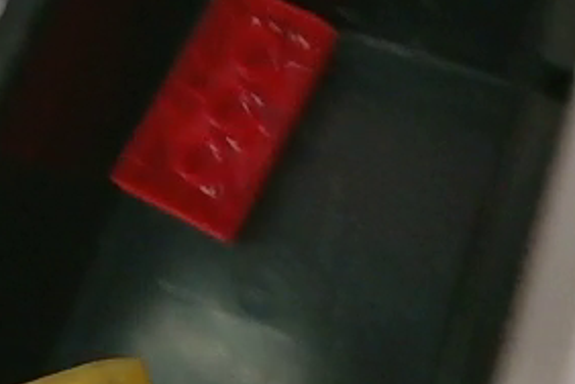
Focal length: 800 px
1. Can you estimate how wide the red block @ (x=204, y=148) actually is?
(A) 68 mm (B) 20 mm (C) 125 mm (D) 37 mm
D
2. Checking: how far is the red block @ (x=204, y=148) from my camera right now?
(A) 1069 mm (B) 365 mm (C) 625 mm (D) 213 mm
D
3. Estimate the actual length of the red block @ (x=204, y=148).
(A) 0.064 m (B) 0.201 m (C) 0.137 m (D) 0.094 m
A
